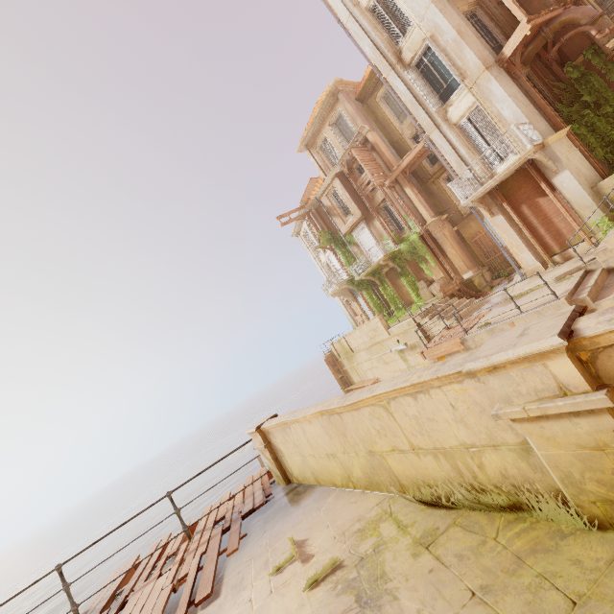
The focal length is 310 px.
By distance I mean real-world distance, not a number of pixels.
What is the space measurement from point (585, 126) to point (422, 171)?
10.3 m

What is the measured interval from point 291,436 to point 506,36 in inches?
739

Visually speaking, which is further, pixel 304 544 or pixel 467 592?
pixel 304 544

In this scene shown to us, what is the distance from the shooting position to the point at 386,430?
3.19 m

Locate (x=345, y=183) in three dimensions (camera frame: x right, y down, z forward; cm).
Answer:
(310, -984, 2450)

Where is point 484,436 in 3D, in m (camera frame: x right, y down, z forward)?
(1.36, 1.00, 2.35)

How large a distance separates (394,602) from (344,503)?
1.75 meters

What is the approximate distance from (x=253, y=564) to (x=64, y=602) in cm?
5329

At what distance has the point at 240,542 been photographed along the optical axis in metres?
4.58

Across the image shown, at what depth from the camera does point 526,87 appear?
40.7 feet

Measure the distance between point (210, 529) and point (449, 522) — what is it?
15.3 feet

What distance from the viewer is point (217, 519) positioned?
579 centimetres

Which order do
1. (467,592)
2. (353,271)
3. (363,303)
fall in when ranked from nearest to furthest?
1. (467,592)
2. (353,271)
3. (363,303)

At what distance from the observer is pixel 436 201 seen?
21594 millimetres

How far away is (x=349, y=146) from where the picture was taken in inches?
898

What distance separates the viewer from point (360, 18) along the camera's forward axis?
51.6 feet

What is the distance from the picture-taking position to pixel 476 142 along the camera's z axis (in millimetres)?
14148

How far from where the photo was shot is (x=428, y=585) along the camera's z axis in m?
2.17

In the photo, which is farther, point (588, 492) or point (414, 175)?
point (414, 175)

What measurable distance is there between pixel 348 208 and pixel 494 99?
42.9ft

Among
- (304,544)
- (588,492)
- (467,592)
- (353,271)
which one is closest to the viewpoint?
(588,492)

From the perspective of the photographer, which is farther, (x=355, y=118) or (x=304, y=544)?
(x=355, y=118)

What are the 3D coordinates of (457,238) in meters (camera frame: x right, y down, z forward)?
(10.24, -4.68, 20.94)
